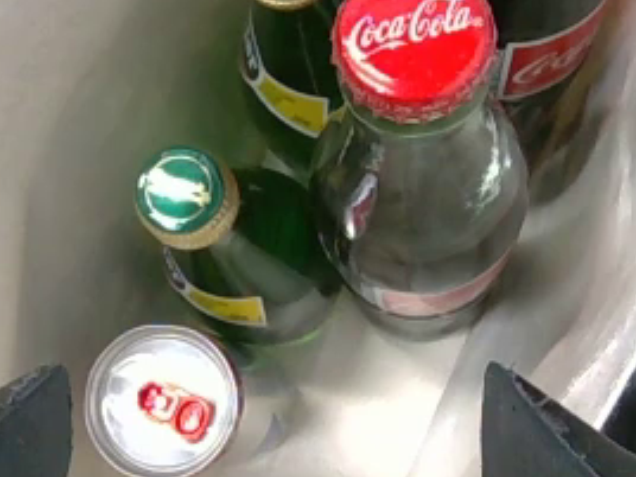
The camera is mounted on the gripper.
how far away is the spot at pixel (138,278) from the can near (162,402)
In cm, please.
Somewhere around 10.0cm.
Do you think the spot at pixel (34,433) or the can near (162,402) is closer to the camera?
The spot at pixel (34,433).
Distance from the spot at pixel (402,39) to the spot at pixel (112,406), in cm?
About 18.9cm apart.
